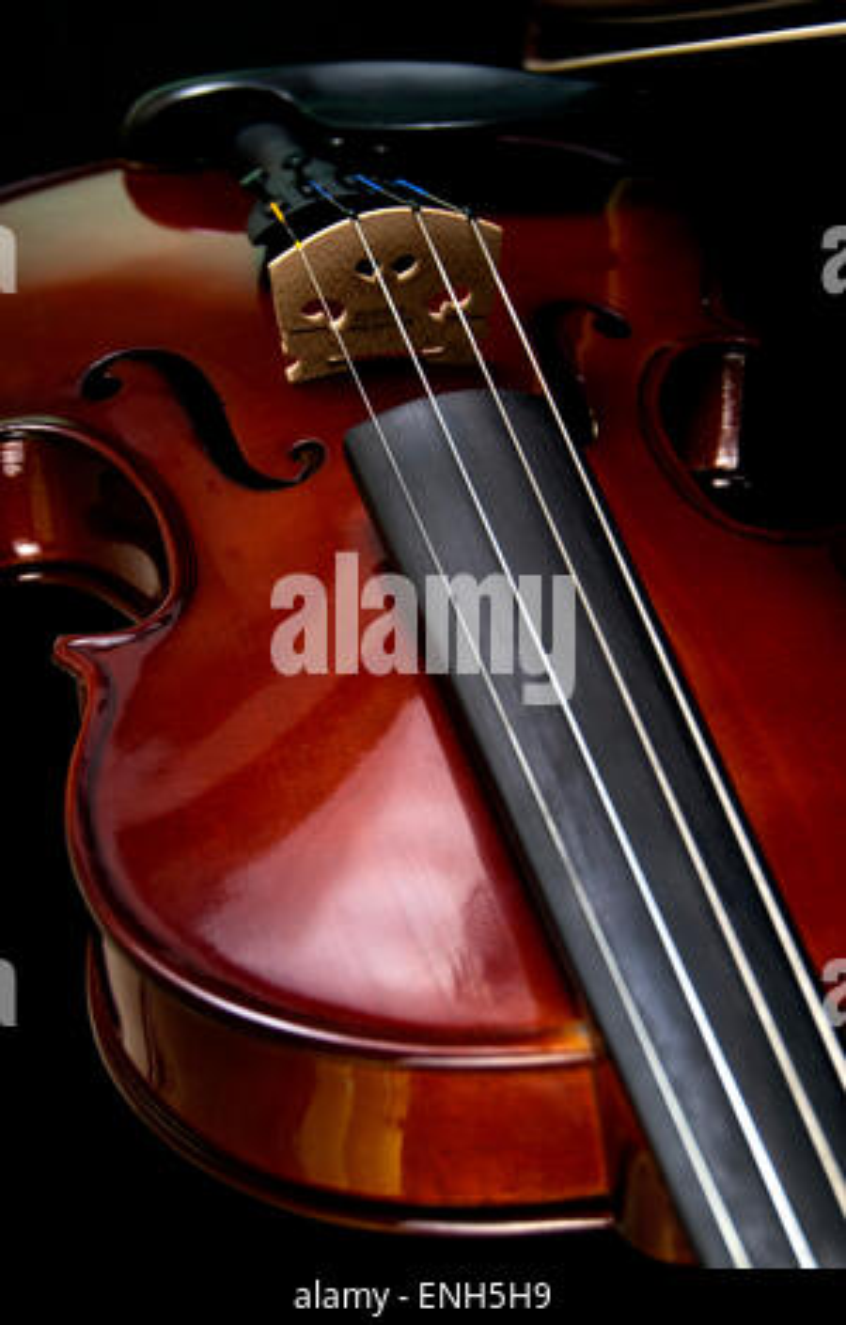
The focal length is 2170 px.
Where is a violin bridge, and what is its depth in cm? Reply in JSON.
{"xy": [362, 303], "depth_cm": 37.4}
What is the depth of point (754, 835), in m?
0.286
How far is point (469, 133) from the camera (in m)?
0.461
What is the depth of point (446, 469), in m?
0.325
